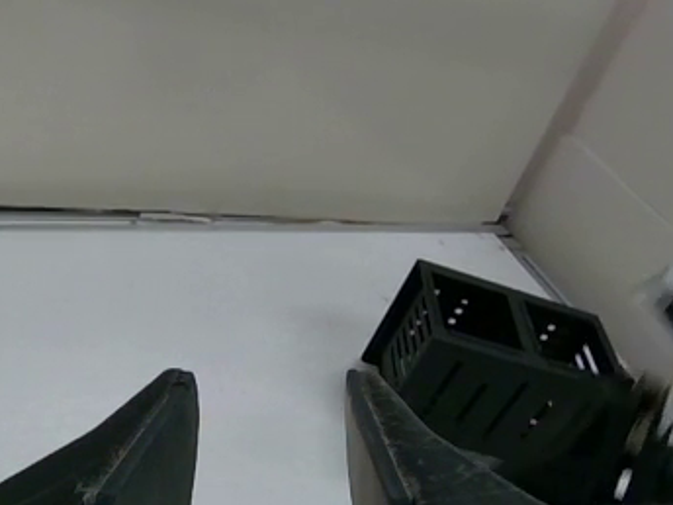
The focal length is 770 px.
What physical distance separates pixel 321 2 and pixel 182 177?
0.225 metres

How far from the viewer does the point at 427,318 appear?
0.623m

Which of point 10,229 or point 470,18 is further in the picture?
point 470,18

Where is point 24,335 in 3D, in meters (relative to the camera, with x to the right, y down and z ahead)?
(-0.255, 0.068, 0.609)

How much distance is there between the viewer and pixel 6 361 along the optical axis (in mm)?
582

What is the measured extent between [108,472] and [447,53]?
84.0 cm

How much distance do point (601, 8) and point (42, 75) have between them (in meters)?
0.654

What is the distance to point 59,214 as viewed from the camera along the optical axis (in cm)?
74.7

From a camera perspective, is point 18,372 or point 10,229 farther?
point 10,229

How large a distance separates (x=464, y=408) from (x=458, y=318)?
9.1cm

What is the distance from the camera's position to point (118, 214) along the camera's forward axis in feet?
2.573

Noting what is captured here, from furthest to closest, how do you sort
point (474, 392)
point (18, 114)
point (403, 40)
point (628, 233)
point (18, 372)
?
point (628, 233) → point (403, 40) → point (18, 114) → point (474, 392) → point (18, 372)

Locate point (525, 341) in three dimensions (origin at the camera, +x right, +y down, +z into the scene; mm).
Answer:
(158, 75, 648)

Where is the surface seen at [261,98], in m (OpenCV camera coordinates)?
(-0.078, -0.157, 0.794)

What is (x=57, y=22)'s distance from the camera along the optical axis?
644 millimetres

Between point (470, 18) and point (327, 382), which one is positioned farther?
point (470, 18)

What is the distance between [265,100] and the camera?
0.799 meters

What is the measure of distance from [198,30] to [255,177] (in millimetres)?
191

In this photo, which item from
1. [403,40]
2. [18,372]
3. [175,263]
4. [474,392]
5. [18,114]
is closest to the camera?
[18,372]

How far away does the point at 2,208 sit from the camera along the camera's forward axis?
0.723m

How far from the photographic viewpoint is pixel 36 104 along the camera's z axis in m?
0.680

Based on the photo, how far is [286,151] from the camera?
2.804 feet

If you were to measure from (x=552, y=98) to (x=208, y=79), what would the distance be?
48.3 centimetres
